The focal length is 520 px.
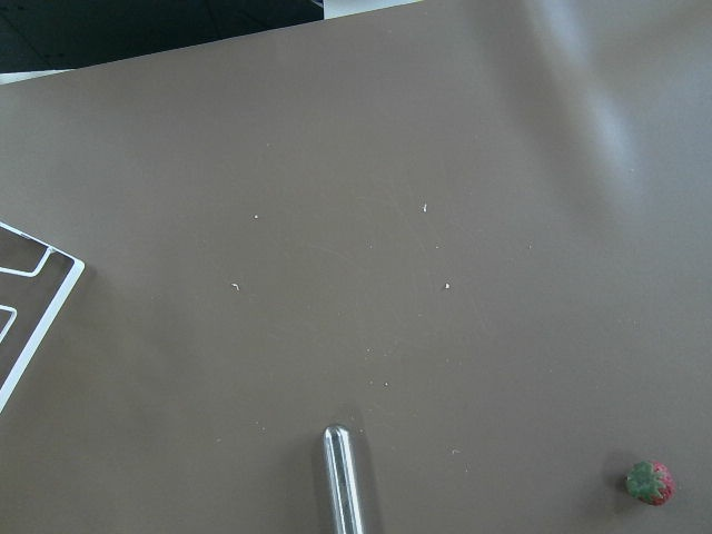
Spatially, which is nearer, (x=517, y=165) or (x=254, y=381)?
(x=254, y=381)

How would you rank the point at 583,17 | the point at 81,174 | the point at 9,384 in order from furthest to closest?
1. the point at 583,17
2. the point at 81,174
3. the point at 9,384

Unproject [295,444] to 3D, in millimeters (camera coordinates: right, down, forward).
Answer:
(-48, 138, 409)

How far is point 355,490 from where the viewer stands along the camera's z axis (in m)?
0.394

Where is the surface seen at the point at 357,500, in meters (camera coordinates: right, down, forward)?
(0.001, 0.175, 0.393)

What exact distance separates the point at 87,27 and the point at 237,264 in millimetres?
275

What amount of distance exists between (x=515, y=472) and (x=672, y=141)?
328mm

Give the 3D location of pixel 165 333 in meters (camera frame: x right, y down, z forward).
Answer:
(-0.157, 0.052, 0.425)

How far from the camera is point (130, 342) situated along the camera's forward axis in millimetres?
423

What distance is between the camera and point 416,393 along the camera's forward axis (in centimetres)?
42.0

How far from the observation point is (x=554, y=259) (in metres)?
0.446

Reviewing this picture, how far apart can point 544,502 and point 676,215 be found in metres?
0.273

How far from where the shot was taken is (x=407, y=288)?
0.438 metres

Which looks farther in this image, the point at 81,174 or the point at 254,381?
the point at 81,174

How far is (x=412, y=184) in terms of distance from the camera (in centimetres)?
45.8

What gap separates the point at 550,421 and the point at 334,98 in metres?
0.335

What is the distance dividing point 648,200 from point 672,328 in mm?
114

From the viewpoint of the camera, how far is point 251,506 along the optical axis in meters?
0.399

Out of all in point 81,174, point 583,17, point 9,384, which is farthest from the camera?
point 583,17

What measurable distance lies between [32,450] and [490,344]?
0.374 m

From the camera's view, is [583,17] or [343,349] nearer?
[343,349]

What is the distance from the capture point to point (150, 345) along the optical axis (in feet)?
1.387

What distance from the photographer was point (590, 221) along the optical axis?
45.4cm
